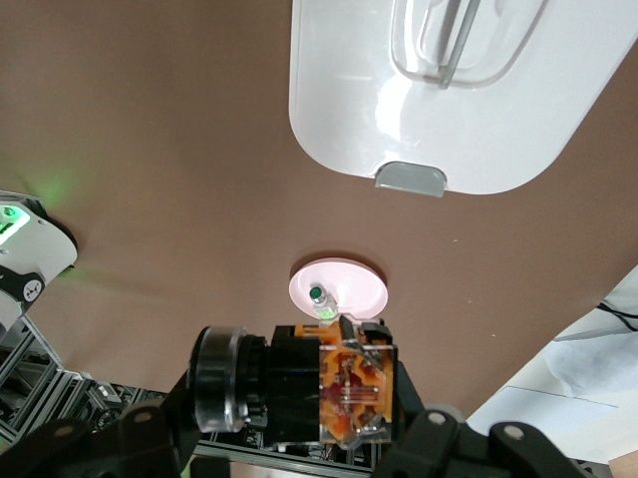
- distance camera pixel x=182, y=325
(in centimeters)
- Approximately 90.1 cm
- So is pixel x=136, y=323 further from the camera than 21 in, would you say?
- Yes
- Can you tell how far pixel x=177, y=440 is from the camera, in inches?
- Approximately 4.6 in
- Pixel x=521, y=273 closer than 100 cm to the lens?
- Yes
